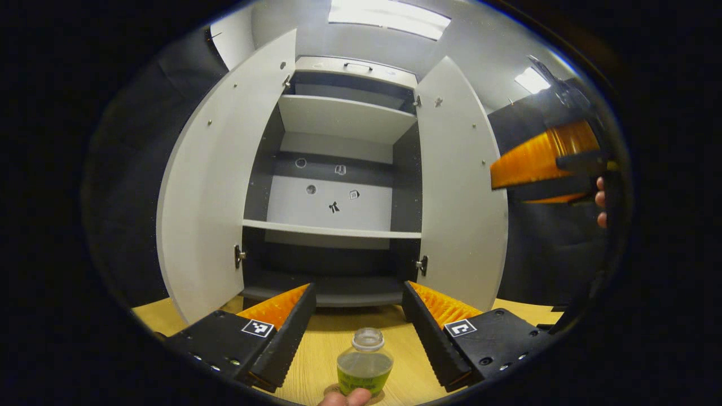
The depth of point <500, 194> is 22.4 centimeters.
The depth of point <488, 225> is 24.6 centimeters.
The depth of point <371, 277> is 59.6 centimeters.
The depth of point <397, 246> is 58.1 centimeters.
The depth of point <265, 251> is 55.7 centimeters.
